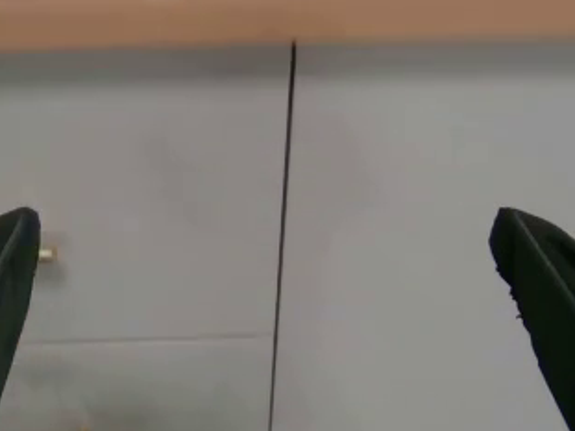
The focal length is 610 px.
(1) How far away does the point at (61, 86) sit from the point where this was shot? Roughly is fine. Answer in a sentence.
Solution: Judging by eye, the point at (61, 86) is 11 inches from the camera.
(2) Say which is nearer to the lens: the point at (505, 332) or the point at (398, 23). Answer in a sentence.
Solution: Checking the point at (505, 332) against the point at (398, 23), the one with less depth is the point at (398, 23).
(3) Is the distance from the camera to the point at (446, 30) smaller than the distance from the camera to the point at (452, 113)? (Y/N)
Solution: Y
